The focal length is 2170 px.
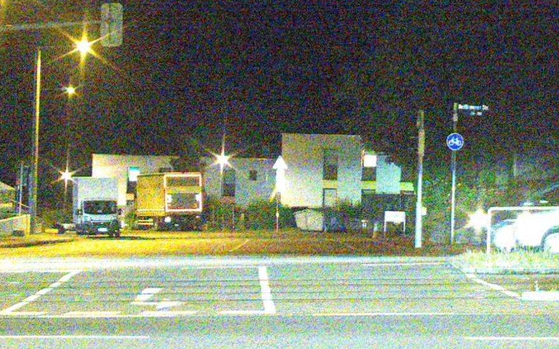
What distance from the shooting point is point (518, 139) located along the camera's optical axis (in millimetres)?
59738

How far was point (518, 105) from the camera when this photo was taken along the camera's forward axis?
190ft

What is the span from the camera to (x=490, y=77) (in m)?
58.0

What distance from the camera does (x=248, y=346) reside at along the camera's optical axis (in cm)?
1960

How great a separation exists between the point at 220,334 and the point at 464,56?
38630 mm

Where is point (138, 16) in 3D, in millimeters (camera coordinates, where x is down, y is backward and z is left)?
(-3813, -53071, 3436)

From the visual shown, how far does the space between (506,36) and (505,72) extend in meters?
0.99

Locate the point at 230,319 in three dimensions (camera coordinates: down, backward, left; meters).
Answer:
(1.52, -22.97, 0.52)

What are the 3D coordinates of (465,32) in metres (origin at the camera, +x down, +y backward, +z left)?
(-3.81, -58.46, -5.00)

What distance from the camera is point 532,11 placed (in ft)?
190

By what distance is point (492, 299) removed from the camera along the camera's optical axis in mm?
26207

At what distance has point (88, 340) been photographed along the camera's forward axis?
20363 mm

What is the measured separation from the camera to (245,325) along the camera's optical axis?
21958 mm

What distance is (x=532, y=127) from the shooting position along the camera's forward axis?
58916 millimetres

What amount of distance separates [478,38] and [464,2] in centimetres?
114
